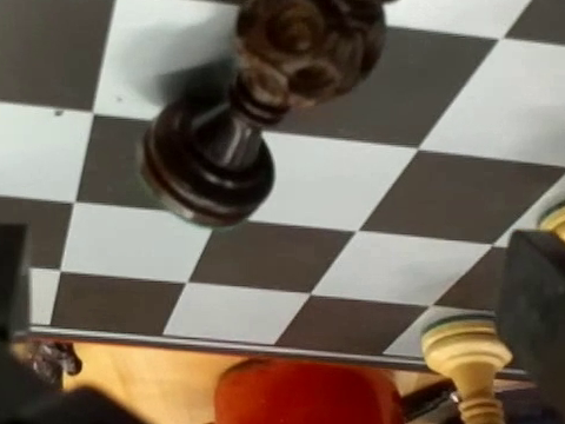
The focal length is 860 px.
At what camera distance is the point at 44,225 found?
235 millimetres

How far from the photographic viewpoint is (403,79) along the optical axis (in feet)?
0.642

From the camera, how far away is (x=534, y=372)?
0.161 meters

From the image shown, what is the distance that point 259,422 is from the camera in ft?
1.195

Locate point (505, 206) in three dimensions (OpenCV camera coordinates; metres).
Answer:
(0.057, -0.002, 0.245)

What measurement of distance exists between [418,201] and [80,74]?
100 mm

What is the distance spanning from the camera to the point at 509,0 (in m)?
0.178

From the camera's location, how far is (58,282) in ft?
0.867

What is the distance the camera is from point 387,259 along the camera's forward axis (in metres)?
0.267

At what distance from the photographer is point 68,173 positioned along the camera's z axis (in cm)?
21.5

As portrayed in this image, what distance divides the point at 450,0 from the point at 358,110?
0.036m

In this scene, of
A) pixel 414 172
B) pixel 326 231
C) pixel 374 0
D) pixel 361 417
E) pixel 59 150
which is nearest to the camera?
pixel 374 0

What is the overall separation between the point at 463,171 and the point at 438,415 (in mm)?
228

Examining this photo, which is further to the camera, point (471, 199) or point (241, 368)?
point (241, 368)

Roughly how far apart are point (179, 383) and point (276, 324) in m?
0.106

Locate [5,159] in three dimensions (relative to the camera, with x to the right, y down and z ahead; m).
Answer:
(-0.069, -0.013, 0.208)

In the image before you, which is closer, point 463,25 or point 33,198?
point 463,25

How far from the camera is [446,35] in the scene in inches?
7.28

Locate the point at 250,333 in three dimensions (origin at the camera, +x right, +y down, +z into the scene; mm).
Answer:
(-12, 42, 305)

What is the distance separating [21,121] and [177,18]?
50 mm

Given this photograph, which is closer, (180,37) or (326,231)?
(180,37)

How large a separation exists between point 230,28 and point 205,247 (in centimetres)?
9.1

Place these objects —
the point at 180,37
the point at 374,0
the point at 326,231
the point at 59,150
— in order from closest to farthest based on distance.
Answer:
the point at 374,0, the point at 180,37, the point at 59,150, the point at 326,231
